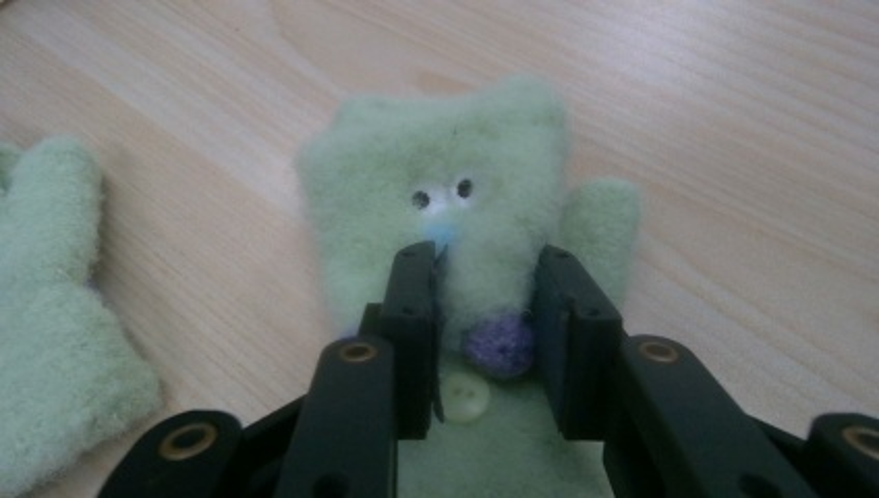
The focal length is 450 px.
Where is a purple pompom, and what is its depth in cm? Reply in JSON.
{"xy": [498, 343], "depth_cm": 8.1}
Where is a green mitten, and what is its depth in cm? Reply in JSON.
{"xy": [77, 380], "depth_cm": 9.6}
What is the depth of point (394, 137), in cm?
11.1
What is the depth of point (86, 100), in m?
0.157
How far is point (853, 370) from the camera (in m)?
0.106
